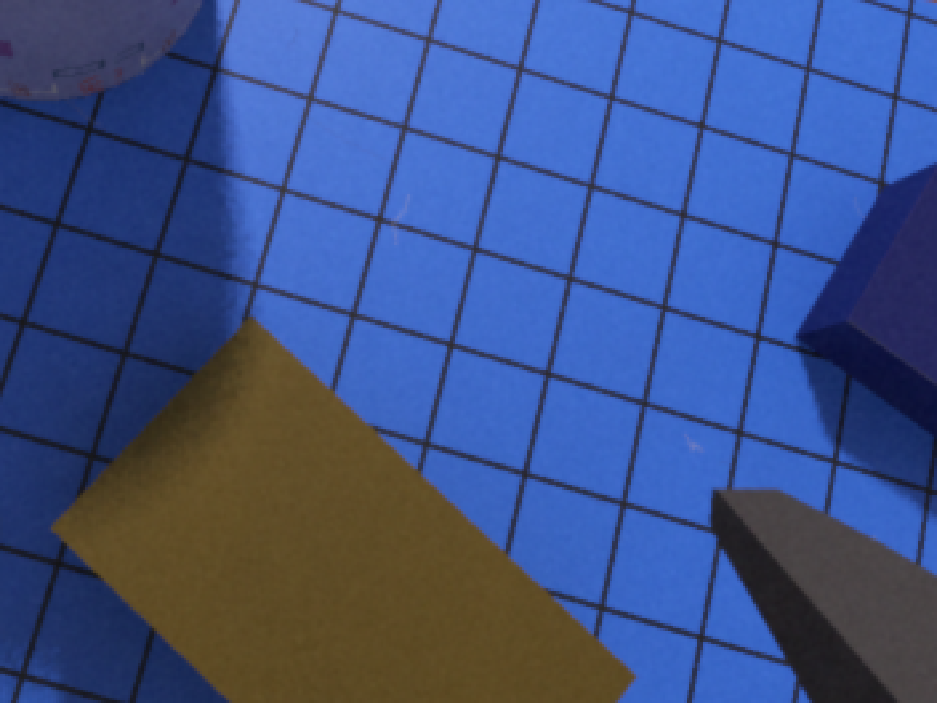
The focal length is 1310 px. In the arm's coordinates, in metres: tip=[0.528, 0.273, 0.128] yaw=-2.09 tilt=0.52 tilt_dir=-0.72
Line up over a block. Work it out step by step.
Block: pixel (344, 605)
Spot straight below the gripper: (277, 519)
Gap right in the image ≈ 0.011 m
Gap up in the image ≈ -0.016 m
Image right, in the arm's axes = (cos(yaw), sin(yaw)) = (cos(-2.09), sin(-2.09)) = (-0.496, -0.868)
Image up, in the arm's axes = (-sin(yaw), cos(yaw)) = (0.868, -0.496)
Move = gap right * image right + gap up * image up = 0.011 * (-0.496, -0.868) + (-0.016) * (0.868, -0.496) = (-0.019, -0.002) m
New position = tip + move = (0.528, 0.273) + (-0.019, -0.002) = (0.509, 0.271) m
Length of the move = sqrt((-0.019)^2 + (-0.002)^2) = 0.019 m
Lined up before moving (within 0.02 m)? 0.019 < 0.02, so yes
